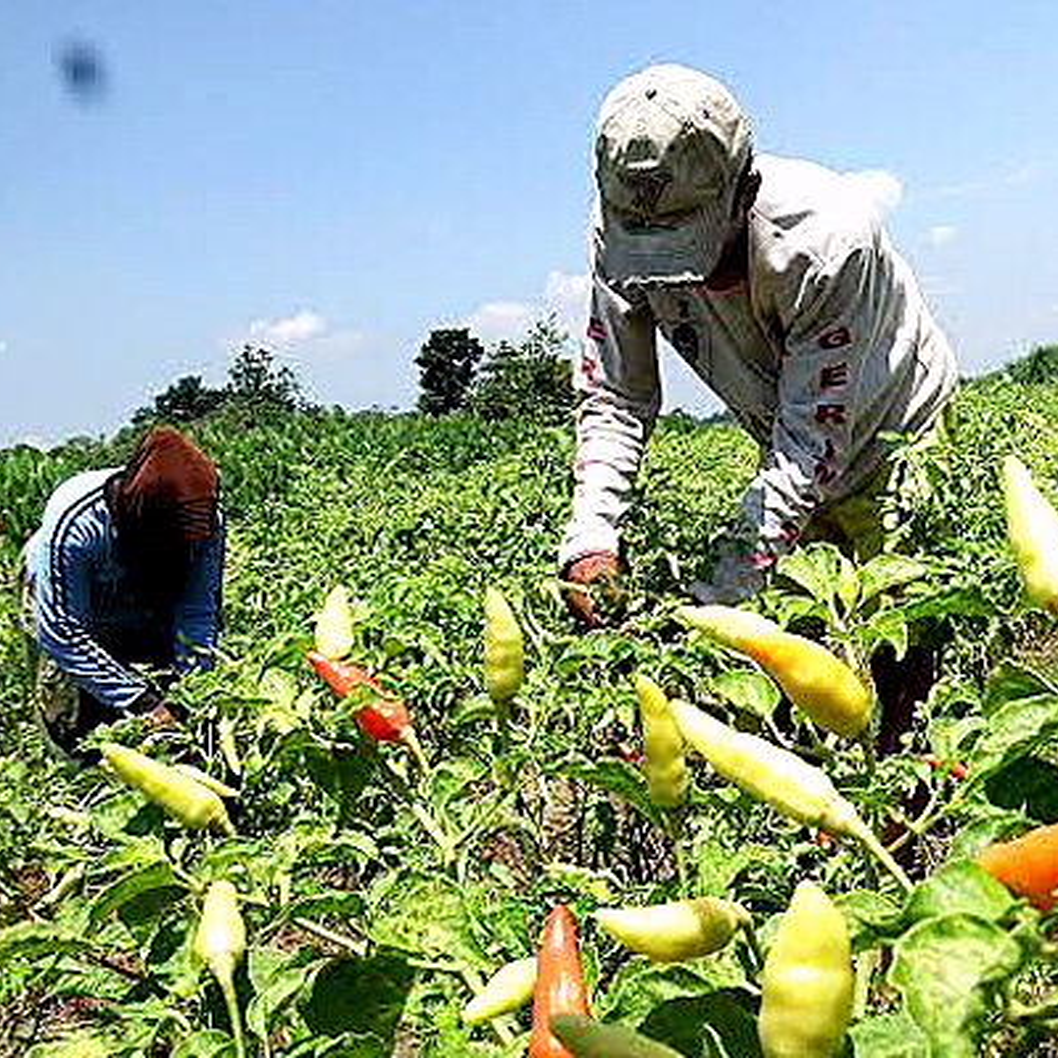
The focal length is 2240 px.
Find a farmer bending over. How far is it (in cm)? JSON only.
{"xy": [744, 331], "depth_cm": 309.0}
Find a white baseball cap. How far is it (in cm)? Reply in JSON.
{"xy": [667, 175], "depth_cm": 276.0}
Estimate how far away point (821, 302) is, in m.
2.911
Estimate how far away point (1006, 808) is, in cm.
143.9
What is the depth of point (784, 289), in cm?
289.6
